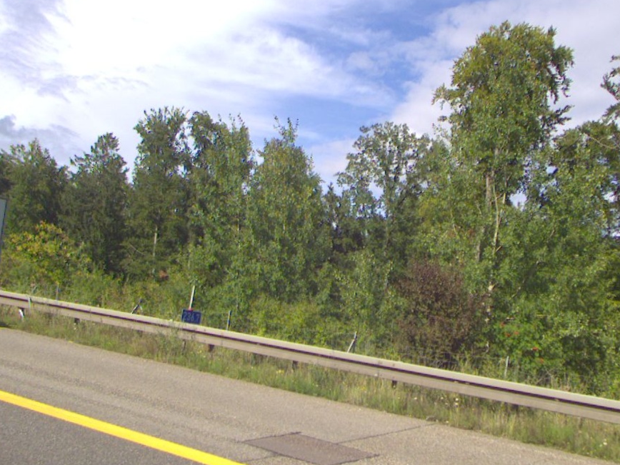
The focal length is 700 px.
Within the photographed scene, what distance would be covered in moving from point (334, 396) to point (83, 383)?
394cm

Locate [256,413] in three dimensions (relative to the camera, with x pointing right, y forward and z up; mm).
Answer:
(-677, 8751, -2197)

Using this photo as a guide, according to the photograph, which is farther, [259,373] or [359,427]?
[259,373]

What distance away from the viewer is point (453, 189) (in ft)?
72.9

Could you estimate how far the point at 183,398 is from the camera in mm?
9112

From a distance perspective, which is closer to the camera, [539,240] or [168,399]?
[168,399]

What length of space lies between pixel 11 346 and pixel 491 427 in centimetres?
834

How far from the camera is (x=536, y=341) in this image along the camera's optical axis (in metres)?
20.2

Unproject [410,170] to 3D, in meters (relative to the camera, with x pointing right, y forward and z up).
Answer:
(10.93, 77.42, 6.42)

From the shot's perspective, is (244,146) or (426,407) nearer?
(426,407)

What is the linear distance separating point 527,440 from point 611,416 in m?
1.14

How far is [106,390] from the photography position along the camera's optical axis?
30.1 ft

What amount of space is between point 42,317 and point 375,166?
62191 millimetres

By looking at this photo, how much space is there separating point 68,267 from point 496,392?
3064cm

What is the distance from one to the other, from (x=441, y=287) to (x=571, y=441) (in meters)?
10.1

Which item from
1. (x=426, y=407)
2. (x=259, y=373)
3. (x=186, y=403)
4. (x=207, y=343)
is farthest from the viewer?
(x=207, y=343)

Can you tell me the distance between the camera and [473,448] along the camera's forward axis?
8.32 m

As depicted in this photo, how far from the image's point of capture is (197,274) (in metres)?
31.5

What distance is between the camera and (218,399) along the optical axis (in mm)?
9564

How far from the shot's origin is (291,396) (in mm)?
10718

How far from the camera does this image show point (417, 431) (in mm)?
9094

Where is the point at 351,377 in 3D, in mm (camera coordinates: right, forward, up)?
(706, 11901, -2385)

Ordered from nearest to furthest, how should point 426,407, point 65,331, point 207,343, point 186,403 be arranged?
1. point 186,403
2. point 426,407
3. point 207,343
4. point 65,331
